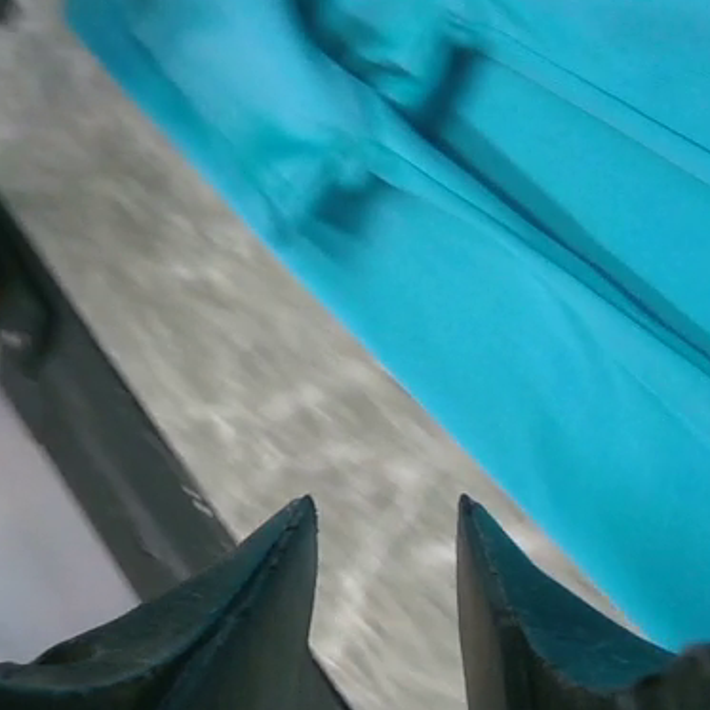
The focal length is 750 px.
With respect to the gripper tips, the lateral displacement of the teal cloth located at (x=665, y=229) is 76 mm right.
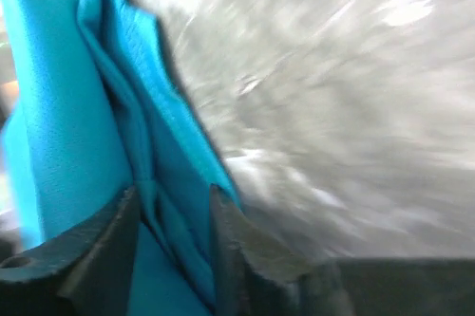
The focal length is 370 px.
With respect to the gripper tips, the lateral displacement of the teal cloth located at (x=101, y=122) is 28 mm left.
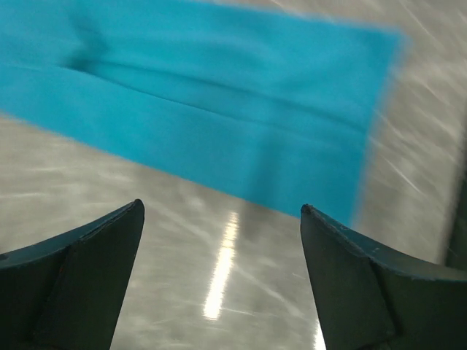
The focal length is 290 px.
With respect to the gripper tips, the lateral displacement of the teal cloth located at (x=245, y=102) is 18 mm right.
